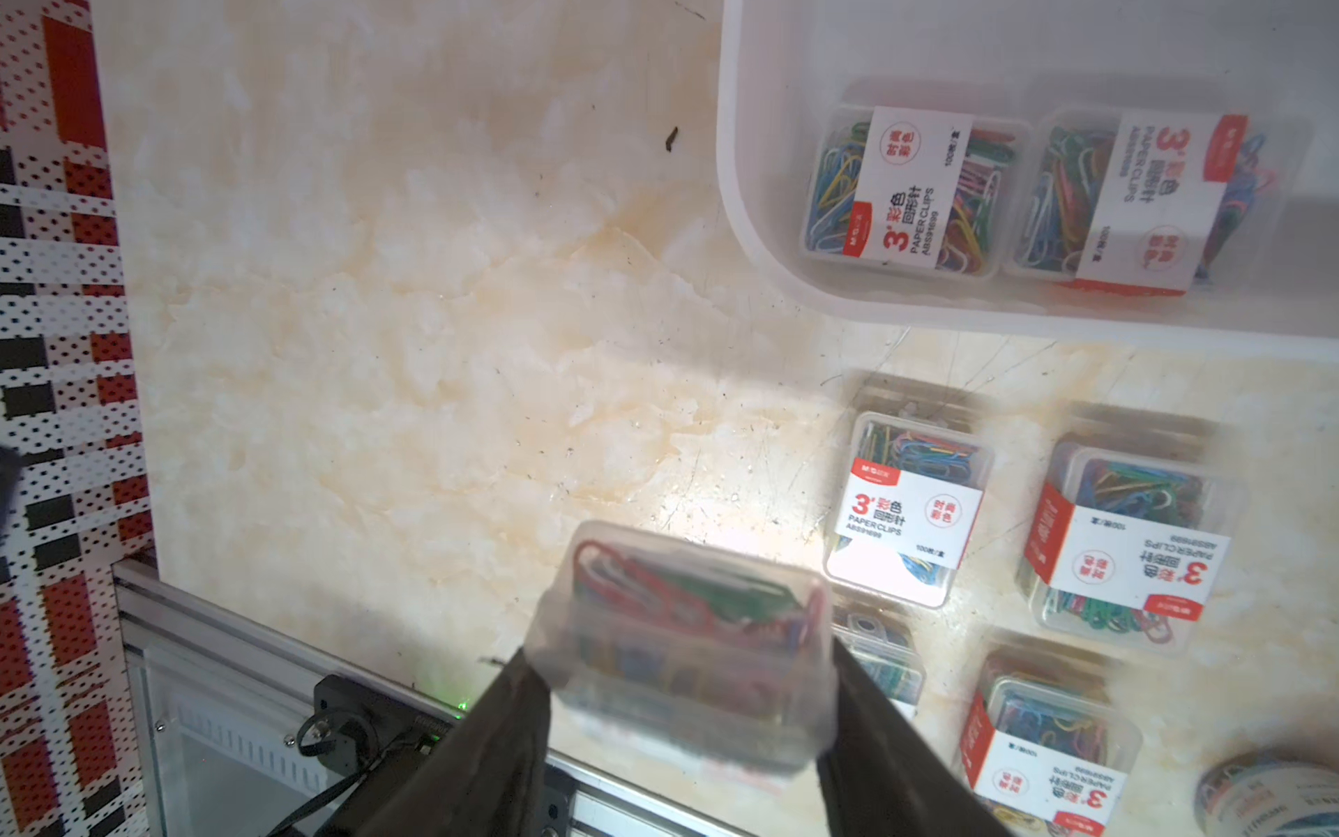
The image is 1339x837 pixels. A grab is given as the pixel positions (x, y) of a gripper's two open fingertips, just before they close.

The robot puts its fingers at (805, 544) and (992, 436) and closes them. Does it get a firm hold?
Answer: Yes

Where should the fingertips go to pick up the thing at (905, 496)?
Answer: [[812, 476], [983, 525]]

